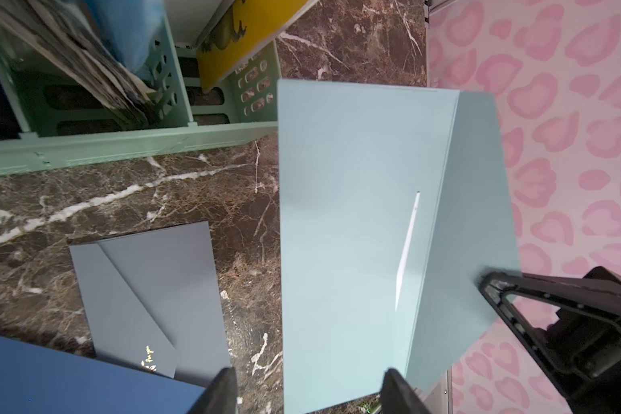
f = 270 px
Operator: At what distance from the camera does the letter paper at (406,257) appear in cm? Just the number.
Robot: 18.5
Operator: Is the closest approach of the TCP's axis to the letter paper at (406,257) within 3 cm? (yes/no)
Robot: no
